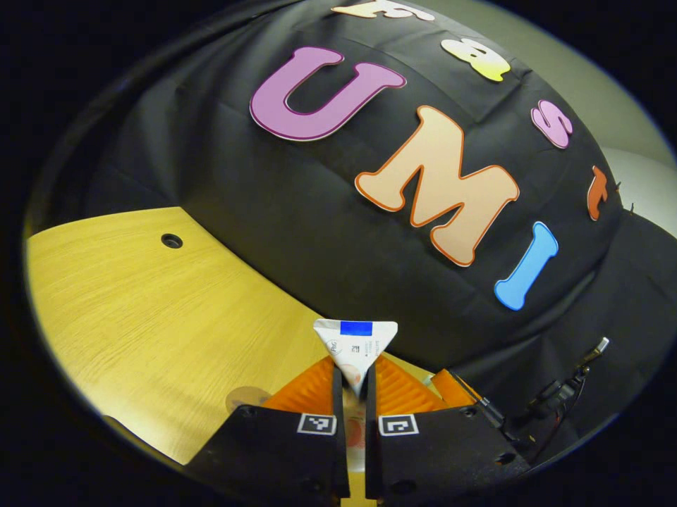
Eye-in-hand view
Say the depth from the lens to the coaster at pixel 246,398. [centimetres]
23.6 cm
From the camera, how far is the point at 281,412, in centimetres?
6.1 cm
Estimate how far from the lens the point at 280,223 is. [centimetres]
50.3 cm
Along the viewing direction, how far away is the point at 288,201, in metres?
0.486 m
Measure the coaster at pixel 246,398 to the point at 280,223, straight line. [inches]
16.0 in
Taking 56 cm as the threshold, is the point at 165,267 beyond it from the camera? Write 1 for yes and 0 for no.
0
